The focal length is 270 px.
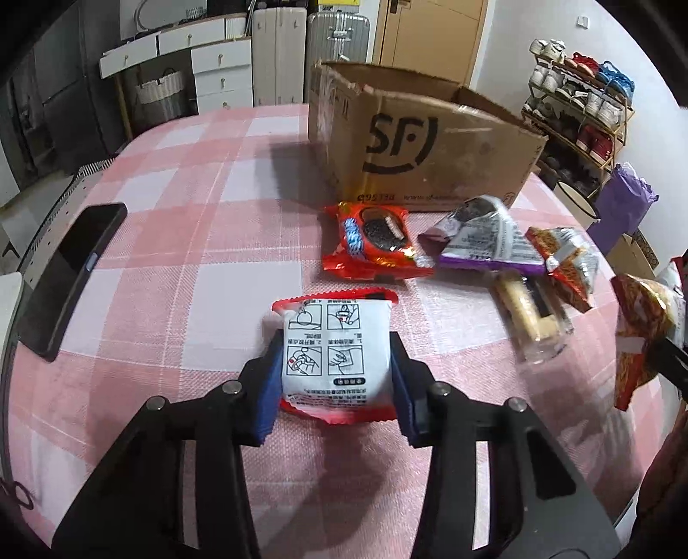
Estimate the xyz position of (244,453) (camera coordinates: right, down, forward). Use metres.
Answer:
(-0.045, 0.090, 0.100)

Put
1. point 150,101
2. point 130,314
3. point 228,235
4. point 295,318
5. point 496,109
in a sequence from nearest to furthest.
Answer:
1. point 295,318
2. point 130,314
3. point 228,235
4. point 496,109
5. point 150,101

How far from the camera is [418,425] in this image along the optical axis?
2.60 inches

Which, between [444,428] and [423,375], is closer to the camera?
[444,428]

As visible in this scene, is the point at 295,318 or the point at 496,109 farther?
the point at 496,109

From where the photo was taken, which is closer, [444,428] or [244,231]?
[444,428]

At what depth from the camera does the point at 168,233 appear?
0.19m

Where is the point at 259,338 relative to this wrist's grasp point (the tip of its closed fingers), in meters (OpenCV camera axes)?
(-0.043, 0.004, 0.011)

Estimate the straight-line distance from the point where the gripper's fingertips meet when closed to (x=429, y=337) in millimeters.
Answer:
60

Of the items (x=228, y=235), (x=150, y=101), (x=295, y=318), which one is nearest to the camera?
(x=295, y=318)

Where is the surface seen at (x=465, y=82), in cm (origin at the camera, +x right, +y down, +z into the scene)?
(116.5, -168.5, 173.2)

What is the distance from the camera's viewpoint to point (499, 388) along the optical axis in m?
0.13

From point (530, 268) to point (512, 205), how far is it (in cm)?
15.3

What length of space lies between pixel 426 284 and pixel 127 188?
330 mm

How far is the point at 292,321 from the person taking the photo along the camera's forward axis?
0.362 ft

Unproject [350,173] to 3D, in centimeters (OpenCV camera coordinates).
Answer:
(1.0, -6.9, 18.3)

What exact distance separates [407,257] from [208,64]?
160.9 centimetres

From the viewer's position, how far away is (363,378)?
0.09m

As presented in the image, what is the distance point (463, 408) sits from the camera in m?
0.07

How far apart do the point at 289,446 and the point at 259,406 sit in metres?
0.06

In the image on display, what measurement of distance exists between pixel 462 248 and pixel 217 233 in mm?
178

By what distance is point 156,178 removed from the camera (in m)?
0.24

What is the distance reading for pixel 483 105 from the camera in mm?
234

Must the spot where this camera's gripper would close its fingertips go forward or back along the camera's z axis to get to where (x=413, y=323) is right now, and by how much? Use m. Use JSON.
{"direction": "forward", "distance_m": 0.025}

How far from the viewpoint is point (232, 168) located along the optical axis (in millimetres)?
254

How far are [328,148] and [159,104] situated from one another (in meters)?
1.63

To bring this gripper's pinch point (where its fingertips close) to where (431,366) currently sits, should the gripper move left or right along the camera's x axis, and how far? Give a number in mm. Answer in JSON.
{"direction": "right", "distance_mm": 55}
